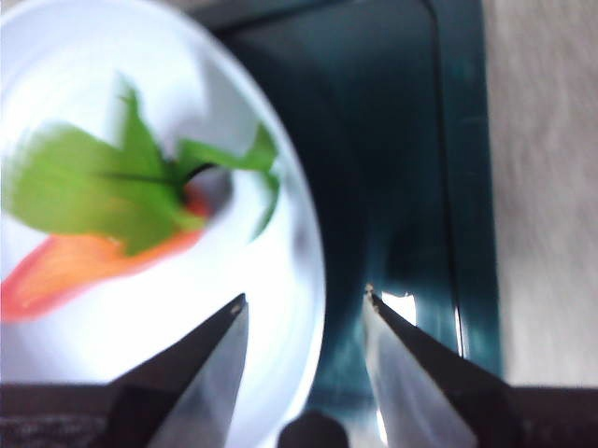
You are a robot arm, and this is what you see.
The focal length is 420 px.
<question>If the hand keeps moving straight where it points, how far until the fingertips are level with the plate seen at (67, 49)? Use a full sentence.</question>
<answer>The remaining forward travel before the fingers are even with the plate is 0.090 metres.</answer>
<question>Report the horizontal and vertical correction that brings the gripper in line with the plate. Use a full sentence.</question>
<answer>For a straight-on approach to the plate, shift the end effector 0.102 metres to the left and 0.076 metres up.</answer>
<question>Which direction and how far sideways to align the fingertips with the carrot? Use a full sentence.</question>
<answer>The sideways correction needed to align the end effector with the carrot is 0.101 metres to the left.</answer>
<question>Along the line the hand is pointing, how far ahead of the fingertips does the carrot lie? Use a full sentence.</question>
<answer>The forward distance from the fingertips along the gripper's axis to the carrot is 0.056 metres.</answer>
